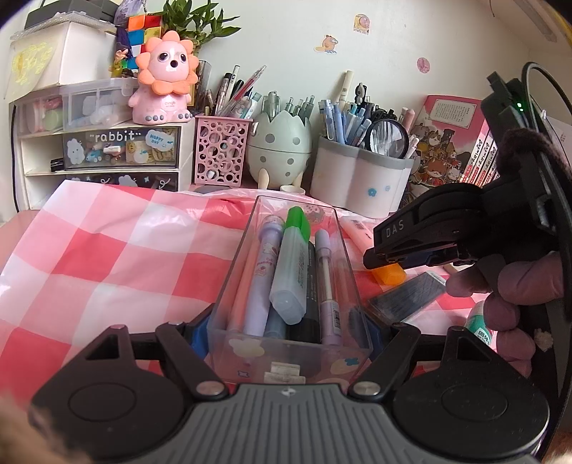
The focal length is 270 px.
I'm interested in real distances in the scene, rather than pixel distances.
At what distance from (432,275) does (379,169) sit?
0.143 metres

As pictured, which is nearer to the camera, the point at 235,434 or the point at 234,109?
the point at 235,434

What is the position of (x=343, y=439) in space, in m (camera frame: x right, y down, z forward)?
(0.011, 0.039, 0.043)

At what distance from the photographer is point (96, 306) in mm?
137

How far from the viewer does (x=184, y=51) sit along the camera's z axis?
0.670ft

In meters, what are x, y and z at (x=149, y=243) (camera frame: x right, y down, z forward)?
(-0.118, -0.004, 0.206)

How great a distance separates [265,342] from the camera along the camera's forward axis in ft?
0.334

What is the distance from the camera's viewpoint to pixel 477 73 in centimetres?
36.0

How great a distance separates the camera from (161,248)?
8.11 inches

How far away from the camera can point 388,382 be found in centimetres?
6.1

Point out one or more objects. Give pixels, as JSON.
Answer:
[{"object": "clear plastic pencil box", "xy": [290, 286]}]

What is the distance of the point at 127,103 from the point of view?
213 mm

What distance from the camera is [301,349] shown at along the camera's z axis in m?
0.104

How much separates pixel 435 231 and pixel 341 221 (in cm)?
19.0

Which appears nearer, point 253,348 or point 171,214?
point 253,348

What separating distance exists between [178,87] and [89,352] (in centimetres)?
24.8

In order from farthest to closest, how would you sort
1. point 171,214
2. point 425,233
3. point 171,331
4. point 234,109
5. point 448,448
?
point 234,109 → point 171,214 → point 425,233 → point 171,331 → point 448,448

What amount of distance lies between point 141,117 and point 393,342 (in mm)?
277
